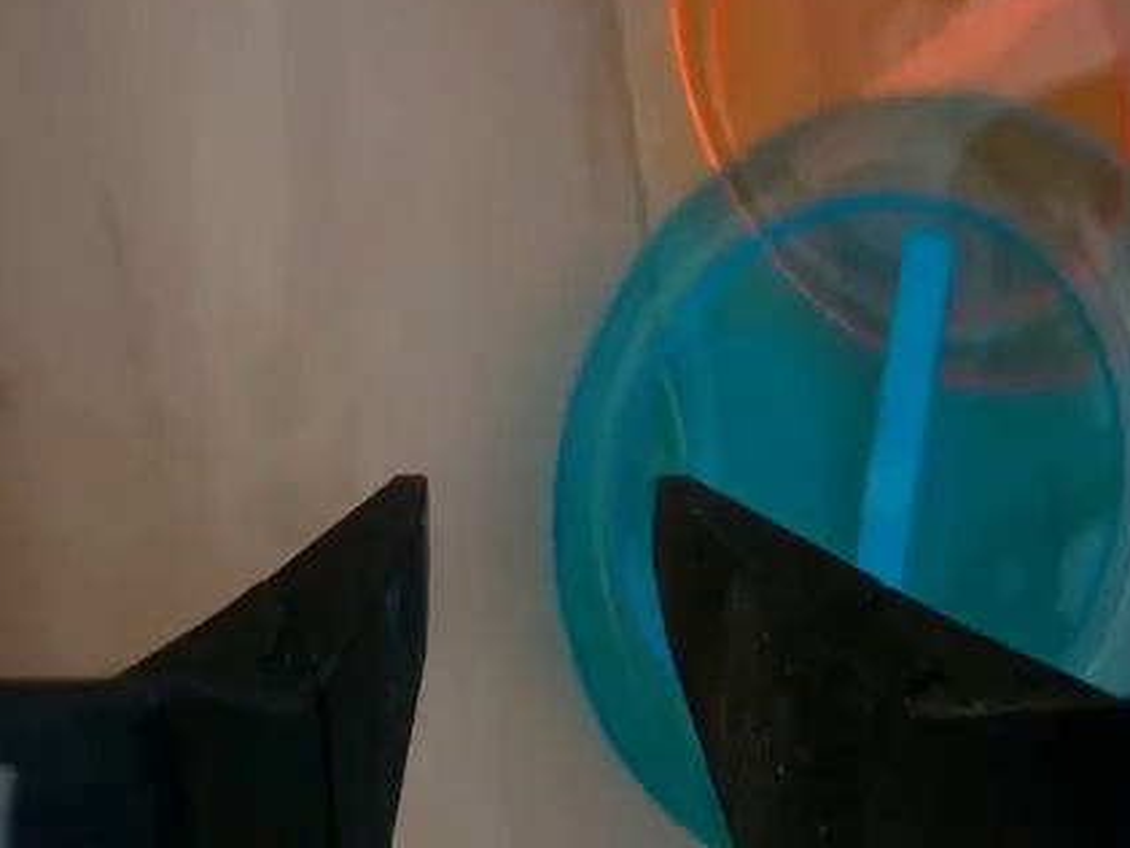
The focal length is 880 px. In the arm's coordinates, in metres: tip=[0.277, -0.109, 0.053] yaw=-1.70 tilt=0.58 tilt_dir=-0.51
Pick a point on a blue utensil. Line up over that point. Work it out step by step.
Blue utensil: pixel (910, 405)
Spot straight below the gripper: (447, 532)
Gap right in the image ≈ 0.103 m
Gap up in the image ≈ 0.029 m
Image right, in the arm's axes = (cos(yaw), sin(yaw)) = (cos(-1.70), sin(-1.70)) = (-0.129, -0.992)
Image up, in the arm's axes = (-sin(yaw), cos(yaw)) = (0.992, -0.129)
Move = gap right · image right + gap up · image up = 0.103 · (-0.129, -0.992) + 0.029 · (0.992, -0.129) = (0.015, -0.106) m
Goal = tip + move = (0.277, -0.109) + (0.015, -0.106) = (0.292, -0.215) m
Distance to move = √(0.015² + (-0.106)²) = 0.107 m
Already lined up (within 0.02 m)? 0.107 ≥ 0.02, so no
